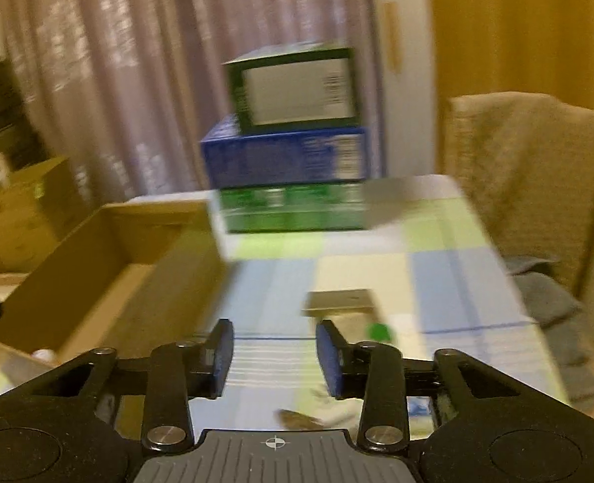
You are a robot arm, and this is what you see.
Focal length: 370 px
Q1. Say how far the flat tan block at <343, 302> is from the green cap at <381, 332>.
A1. Around 6.6 cm, point to point.

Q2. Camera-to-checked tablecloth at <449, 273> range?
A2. Looks like 52.3 cm.

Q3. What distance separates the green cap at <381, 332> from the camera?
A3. Its depth is about 41.4 cm.

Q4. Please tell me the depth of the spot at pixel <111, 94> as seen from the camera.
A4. It's about 151.9 cm away.

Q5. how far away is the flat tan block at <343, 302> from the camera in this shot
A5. Somewhere near 45.9 cm.

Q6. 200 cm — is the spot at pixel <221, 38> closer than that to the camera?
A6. yep

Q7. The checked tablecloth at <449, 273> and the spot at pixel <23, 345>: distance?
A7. That's roughly 62.8 cm.

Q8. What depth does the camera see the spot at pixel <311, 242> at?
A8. 64.2 cm, roughly.

